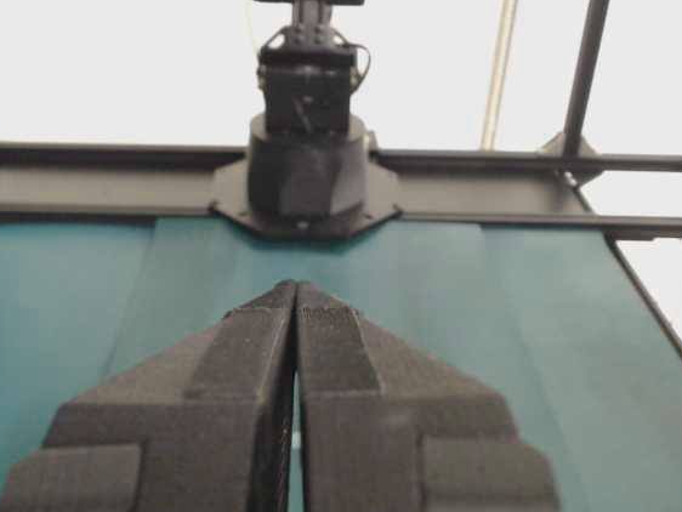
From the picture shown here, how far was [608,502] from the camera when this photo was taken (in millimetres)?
415

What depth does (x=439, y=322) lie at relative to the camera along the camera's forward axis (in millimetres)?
550

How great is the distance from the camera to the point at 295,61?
0.575 m

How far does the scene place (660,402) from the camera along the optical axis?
485mm

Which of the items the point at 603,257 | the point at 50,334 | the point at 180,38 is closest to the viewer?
the point at 50,334

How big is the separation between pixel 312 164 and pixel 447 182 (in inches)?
7.15

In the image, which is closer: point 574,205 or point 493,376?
point 493,376

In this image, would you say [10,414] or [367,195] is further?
[367,195]

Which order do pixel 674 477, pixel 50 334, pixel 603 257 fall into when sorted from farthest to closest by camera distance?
pixel 603 257 > pixel 50 334 > pixel 674 477

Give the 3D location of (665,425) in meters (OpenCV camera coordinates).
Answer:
(0.195, 0.102, 0.468)

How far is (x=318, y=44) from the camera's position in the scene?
0.571 metres

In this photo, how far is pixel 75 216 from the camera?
2.187ft

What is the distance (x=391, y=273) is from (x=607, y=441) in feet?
0.695

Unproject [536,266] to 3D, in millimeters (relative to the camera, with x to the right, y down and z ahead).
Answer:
(157, 8, 624)

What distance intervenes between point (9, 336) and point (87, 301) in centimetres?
6.2

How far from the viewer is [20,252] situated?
619 millimetres

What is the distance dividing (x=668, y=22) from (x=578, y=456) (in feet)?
2.198

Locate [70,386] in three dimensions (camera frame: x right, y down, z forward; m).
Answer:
(-0.170, 0.082, 0.480)

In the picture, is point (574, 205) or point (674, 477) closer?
point (674, 477)

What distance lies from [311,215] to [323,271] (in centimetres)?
6.5

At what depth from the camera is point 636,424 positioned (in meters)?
0.468

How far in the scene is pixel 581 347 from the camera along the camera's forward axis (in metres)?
0.533

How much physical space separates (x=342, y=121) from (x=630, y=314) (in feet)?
0.857
